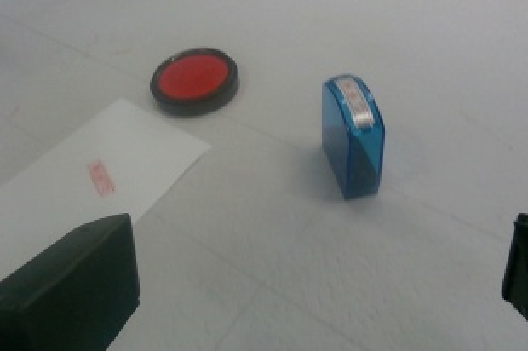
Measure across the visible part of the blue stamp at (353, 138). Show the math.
Actual size ≈ 7.0 cm
Opposite edges: (353, 75), (353, 198)
Size in the image = 198 − 75 = 123 px
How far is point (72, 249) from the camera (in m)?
0.071
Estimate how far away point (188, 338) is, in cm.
18.7
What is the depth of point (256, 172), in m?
0.243
